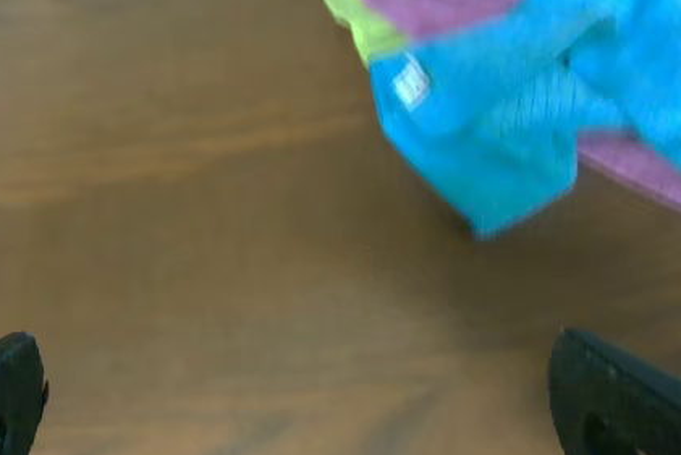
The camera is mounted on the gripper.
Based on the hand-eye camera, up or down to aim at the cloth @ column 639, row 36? Up.
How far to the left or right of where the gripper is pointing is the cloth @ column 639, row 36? 232 millimeters right.
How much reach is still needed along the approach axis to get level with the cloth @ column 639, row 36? 284 millimeters.
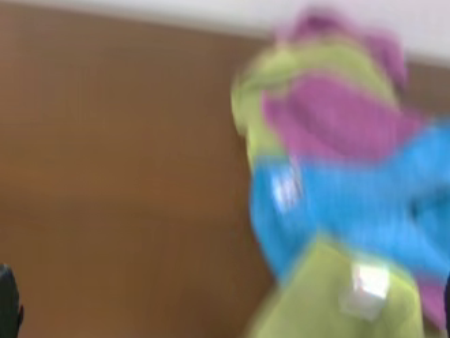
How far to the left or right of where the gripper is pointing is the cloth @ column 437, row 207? 164 millimeters right.
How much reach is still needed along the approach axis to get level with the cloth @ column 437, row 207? 220 millimeters.
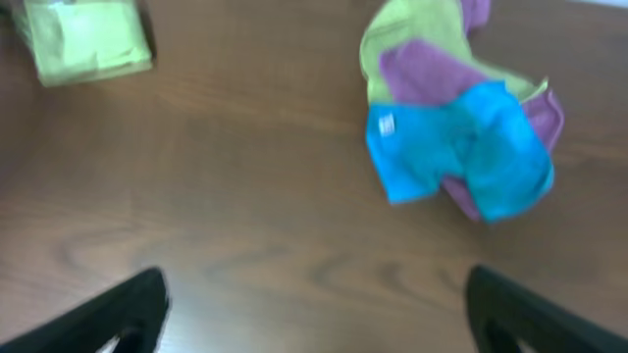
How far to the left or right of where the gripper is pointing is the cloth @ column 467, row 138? 225 millimeters right.
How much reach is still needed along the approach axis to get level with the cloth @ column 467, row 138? 373 millimeters.
